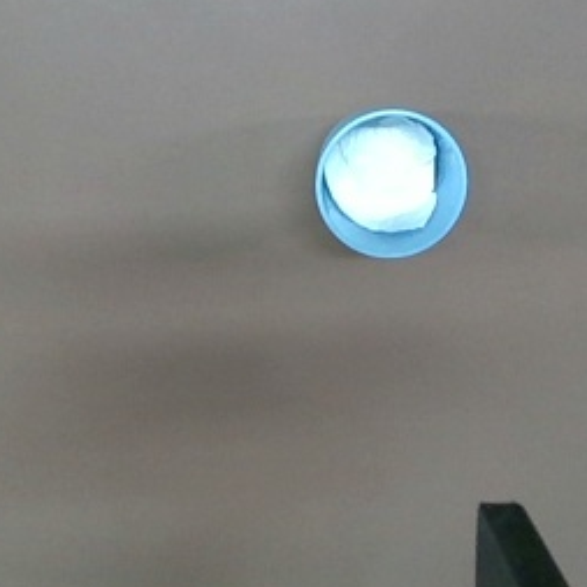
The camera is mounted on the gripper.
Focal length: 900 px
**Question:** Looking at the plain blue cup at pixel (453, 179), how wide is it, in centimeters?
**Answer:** The plain blue cup at pixel (453, 179): about 9 cm.

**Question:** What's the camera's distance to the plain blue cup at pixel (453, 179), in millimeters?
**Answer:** Looks like 516 mm.

